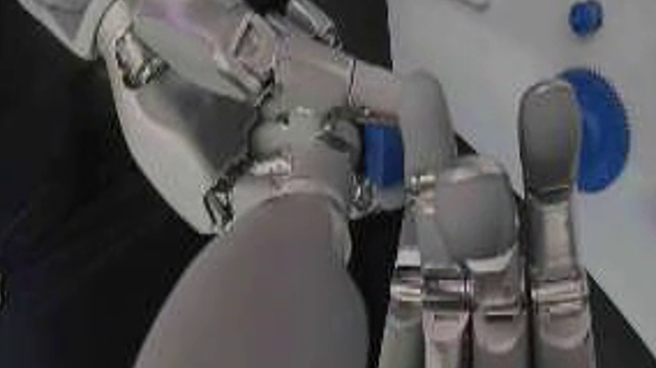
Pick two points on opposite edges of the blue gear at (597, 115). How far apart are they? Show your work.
Real span: about 5.1 cm
Edges: (591, 70), (608, 185)
Span in pixels = sqrt((608 - 591)^2 + (185 - 70)^2) = 116 px
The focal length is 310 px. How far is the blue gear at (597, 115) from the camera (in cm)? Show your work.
Distance = focal length * real span / span in pixels = 310 * 5.1 / 116 = 13.6 cm
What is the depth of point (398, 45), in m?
0.320
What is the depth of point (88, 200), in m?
1.087
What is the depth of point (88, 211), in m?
1.046
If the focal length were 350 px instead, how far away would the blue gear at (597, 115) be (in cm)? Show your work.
Distance = focal length * real span / span in pixels = 350 * 5.1 / 116 = 15.4 cm
